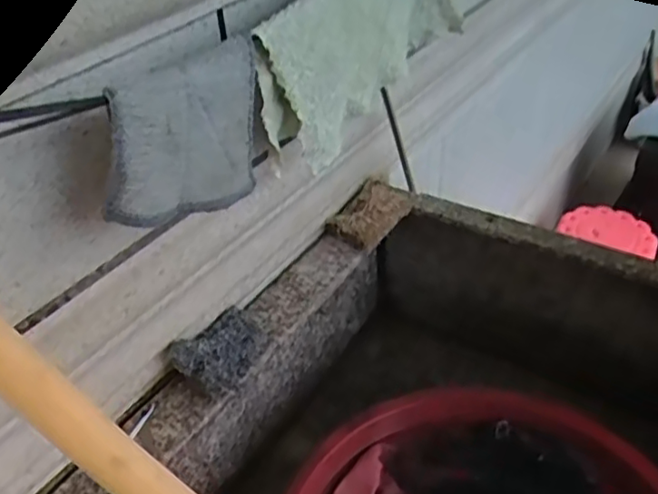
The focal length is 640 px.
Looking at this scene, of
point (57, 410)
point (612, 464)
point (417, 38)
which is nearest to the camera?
point (57, 410)

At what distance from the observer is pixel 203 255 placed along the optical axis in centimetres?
57.4

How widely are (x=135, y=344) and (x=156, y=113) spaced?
8.82 inches

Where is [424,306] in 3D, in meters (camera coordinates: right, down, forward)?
(0.131, 0.082, 0.885)

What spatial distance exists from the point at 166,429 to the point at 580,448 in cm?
39.8

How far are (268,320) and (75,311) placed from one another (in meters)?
0.214

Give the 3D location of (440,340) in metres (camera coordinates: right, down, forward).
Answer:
(0.157, 0.132, 0.904)

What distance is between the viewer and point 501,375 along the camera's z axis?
83.7cm

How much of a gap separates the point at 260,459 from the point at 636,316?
460mm

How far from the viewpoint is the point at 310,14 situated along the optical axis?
1.683ft

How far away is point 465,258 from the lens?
0.790 metres

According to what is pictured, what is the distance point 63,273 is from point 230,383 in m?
0.186

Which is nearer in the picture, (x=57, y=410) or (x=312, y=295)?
(x=57, y=410)

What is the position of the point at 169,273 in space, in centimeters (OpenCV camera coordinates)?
(-13.4, 2.3, 54.1)

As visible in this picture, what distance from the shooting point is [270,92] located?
1.678 ft

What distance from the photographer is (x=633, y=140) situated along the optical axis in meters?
1.818

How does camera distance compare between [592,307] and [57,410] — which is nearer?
[57,410]

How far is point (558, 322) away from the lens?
776 millimetres

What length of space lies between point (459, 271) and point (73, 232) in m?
0.492

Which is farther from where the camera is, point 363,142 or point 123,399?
point 363,142

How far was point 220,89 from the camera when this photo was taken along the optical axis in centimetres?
44.8

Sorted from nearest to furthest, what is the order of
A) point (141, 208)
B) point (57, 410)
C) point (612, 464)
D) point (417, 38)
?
point (57, 410)
point (141, 208)
point (612, 464)
point (417, 38)

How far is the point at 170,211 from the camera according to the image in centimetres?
45.1
